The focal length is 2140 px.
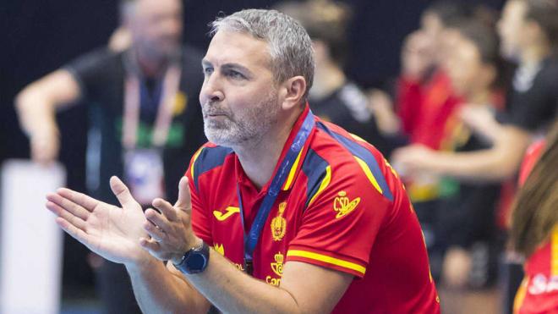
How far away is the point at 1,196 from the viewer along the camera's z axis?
1623 cm

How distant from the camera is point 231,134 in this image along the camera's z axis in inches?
238

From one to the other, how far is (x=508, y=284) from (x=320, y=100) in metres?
3.14

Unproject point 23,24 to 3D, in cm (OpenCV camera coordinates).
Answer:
(-198, -103, 1661)

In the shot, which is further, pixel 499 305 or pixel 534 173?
pixel 499 305

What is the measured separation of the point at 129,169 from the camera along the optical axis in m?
10.7

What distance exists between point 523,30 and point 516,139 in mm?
552

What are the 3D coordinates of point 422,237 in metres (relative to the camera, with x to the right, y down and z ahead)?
(0.42, 0.24, 6.29)

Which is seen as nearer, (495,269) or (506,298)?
(506,298)

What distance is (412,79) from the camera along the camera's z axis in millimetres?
16516

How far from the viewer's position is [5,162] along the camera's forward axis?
55.0 feet

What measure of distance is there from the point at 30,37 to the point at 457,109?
5.29 metres

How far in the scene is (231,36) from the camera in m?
6.06

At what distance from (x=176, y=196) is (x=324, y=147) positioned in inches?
191

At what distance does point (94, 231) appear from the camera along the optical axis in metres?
5.87

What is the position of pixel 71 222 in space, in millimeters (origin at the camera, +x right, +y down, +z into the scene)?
(-572, 179, 5910)

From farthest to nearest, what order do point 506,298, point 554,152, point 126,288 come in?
point 126,288 > point 506,298 > point 554,152

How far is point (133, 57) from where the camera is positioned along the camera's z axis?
10.8 meters

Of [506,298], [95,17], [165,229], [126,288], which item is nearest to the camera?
[165,229]

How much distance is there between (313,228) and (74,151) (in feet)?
37.1

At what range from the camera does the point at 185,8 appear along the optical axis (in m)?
16.7

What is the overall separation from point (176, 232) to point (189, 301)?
93 centimetres

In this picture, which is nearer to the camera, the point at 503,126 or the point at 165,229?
the point at 165,229
